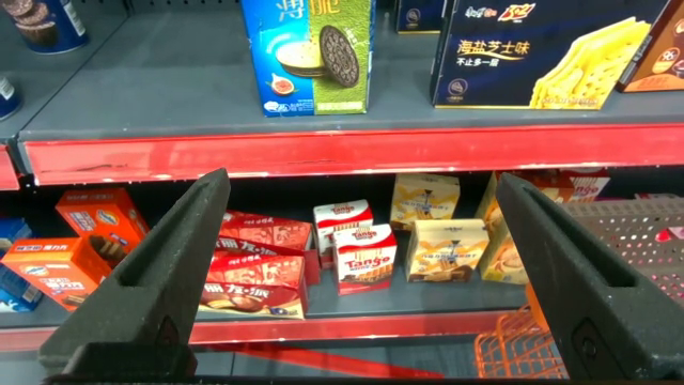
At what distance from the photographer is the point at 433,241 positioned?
1.521ft

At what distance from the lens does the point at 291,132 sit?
27.3cm

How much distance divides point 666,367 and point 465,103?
0.241m

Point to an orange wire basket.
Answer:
(502,348)

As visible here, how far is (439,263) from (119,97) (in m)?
0.429

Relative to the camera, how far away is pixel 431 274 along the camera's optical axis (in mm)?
509

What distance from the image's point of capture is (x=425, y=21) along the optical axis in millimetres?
376

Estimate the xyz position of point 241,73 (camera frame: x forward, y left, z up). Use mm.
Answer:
(337, 93, 117)

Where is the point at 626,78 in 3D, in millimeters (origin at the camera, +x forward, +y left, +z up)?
(284, -241, 96)

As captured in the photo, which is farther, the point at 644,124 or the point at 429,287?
the point at 429,287

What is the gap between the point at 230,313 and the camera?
48.2cm

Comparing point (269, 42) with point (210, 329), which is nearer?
point (269, 42)

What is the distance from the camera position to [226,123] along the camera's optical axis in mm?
284

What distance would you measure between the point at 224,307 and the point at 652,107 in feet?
1.657

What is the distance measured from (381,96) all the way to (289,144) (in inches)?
3.44

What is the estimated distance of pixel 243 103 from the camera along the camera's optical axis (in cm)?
30.1

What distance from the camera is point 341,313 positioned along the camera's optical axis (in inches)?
19.33
